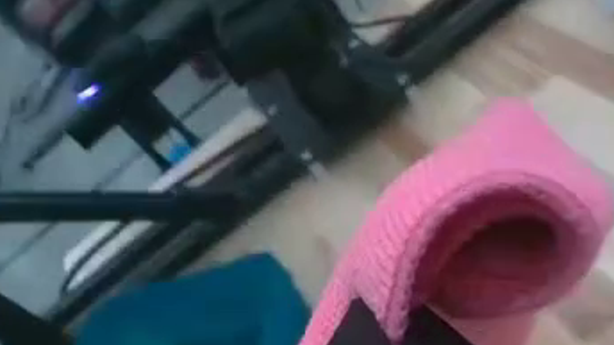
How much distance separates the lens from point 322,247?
18.76 inches

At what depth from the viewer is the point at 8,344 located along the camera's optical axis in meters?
0.503

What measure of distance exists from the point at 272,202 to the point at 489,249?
0.456 meters

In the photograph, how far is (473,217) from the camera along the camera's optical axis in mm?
97

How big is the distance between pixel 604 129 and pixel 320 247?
9.05 inches

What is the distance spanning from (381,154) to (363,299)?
1.389ft

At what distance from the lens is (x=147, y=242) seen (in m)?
0.603

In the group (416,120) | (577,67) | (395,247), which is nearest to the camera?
(395,247)

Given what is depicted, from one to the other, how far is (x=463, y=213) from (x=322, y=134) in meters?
0.445

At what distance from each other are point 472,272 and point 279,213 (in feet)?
1.426

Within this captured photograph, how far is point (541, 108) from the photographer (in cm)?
44.3

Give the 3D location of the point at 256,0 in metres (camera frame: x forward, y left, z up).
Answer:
(0.469, 0.039, 0.133)

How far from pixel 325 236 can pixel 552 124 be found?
19.7 cm

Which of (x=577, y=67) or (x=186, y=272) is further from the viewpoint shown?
(x=186, y=272)

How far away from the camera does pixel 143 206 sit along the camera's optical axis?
0.517 m

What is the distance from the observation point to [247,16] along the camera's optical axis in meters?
0.470

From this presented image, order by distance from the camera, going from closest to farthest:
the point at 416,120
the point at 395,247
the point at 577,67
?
the point at 395,247
the point at 577,67
the point at 416,120

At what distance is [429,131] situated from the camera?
50.0 cm

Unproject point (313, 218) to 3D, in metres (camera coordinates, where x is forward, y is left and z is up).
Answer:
(0.511, -0.006, -0.042)

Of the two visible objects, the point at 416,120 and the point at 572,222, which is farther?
the point at 416,120

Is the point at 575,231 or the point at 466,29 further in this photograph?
the point at 466,29

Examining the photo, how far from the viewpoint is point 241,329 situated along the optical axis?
443mm

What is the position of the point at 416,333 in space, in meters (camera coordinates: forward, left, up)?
(0.086, -0.017, -0.024)
